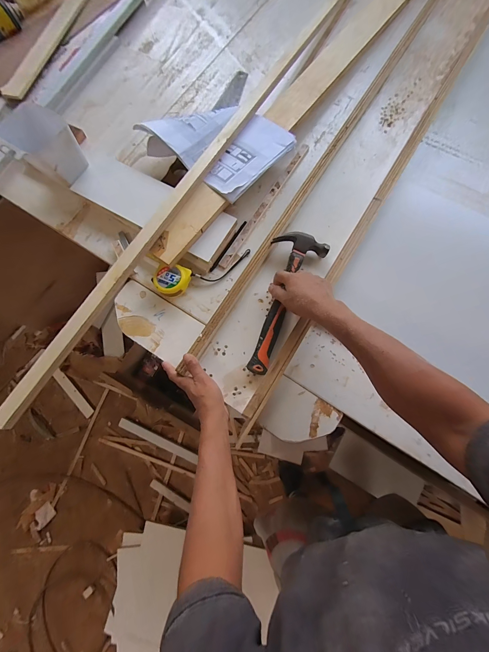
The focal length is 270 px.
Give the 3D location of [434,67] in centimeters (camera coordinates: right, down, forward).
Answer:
(45.3, -61.7, 63.5)

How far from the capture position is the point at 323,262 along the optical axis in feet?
1.729

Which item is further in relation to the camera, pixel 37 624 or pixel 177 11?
pixel 37 624

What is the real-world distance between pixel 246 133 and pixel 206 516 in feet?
2.279

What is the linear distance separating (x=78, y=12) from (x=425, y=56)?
0.925m

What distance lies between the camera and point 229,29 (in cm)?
71.0

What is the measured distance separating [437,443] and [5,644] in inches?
72.07

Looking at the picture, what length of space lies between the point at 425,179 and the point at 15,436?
1.863 m

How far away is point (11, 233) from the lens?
1.141 meters

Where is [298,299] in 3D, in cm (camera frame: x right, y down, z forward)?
(8.4, -4.1, 41.5)

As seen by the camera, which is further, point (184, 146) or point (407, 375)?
point (184, 146)

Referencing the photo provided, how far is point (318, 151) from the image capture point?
61.2 centimetres

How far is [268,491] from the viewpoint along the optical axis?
3.772 feet

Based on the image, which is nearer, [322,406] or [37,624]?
[322,406]

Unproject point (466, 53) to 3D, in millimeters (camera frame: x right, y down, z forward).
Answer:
(515, -633, 619)

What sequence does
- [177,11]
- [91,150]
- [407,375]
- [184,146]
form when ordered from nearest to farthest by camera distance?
[407,375] < [184,146] < [91,150] < [177,11]

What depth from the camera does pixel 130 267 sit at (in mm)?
477

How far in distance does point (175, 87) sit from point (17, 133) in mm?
386

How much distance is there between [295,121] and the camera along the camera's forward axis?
58.2 centimetres

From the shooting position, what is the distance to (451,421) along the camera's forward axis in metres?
0.291

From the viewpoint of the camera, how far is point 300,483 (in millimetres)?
1105

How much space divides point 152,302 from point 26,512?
1.344m

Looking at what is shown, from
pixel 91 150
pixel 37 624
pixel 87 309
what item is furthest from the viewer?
pixel 37 624
